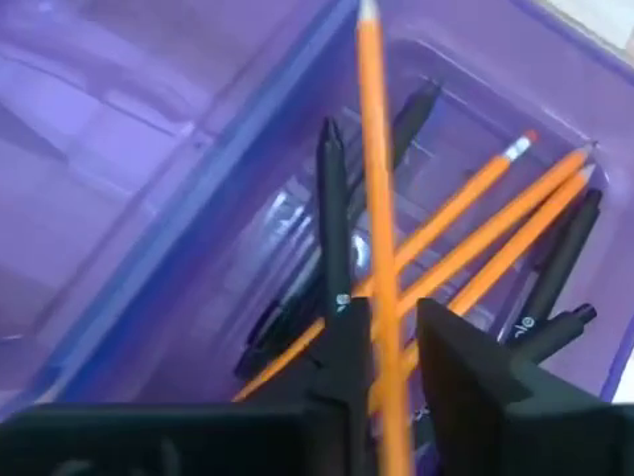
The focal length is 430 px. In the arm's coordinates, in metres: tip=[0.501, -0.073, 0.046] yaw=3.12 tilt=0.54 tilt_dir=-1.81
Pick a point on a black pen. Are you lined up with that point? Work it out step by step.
Black pen: at (555, 273)
Spot straight below the gripper: (363, 314)
Gap right in the image ≈ 0.076 m
Gap up in the image ≈ 0.016 m
Image right, in the arm's axes = (cos(yaw), sin(yaw)) = (cos(3.12), sin(3.12)) = (-1.000, 0.022)
Image up, in the arm's axes = (-sin(yaw), cos(yaw)) = (-0.022, -1.000)
Move = gap right × image right + gap up × image up = 0.076 × (-1.000, 0.022) + 0.016 × (-0.022, -1.000) = (-0.076, -0.014) m
New position = tip + move = (0.501, -0.073) + (-0.076, -0.014) = (0.425, -0.087) m
Length of the move = √((-0.076)² + (-0.014)²) = 0.077 m
Lined up (within 0.02 m)? 0.077 ≥ 0.02, so no
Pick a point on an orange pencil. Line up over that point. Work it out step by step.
Orange pencil: at (485, 279)
Spot straight below the gripper: (363, 314)
Gap right in the image ≈ 0.046 m
Gap up in the image ≈ 0.013 m
Image right, in the arm's axes = (cos(yaw), sin(yaw)) = (cos(3.12), sin(3.12)) = (-1.000, 0.022)
Image up, in the arm's axes = (-sin(yaw), cos(yaw)) = (-0.022, -1.000)
Move = gap right × image right + gap up × image up = 0.046 × (-1.000, 0.022) + 0.013 × (-0.022, -1.000) = (-0.046, -0.012) m
New position = tip + move = (0.501, -0.073) + (-0.046, -0.012) = (0.455, -0.085) m
Length of the move = √((-0.046)² + (-0.012)²) = 0.048 m
Lined up to begin with (within 0.02 m)? 0.048 ≥ 0.02, so no
